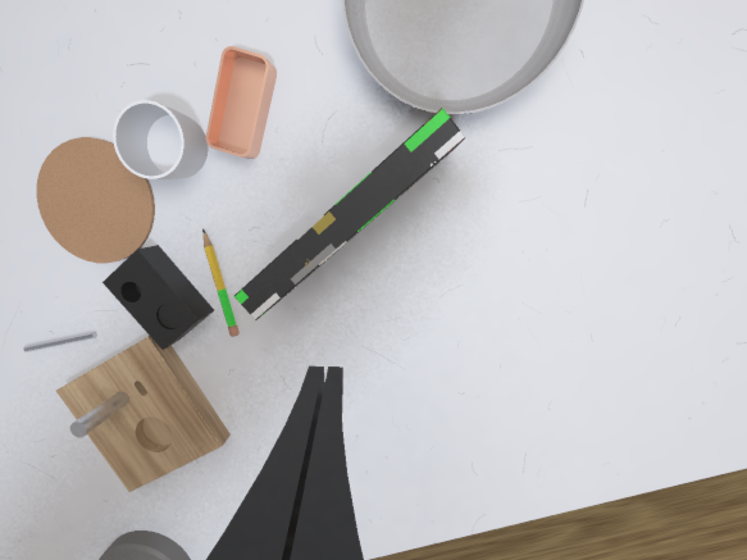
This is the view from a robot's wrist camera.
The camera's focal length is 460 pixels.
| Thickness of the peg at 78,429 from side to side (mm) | 12 |
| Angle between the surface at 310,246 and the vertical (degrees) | 90 |
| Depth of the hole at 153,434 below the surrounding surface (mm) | 11 |
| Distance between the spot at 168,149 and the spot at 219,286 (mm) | 106 |
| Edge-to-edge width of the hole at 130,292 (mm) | 16 |
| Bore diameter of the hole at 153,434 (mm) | 32 |
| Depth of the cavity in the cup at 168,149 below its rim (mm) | 35 |
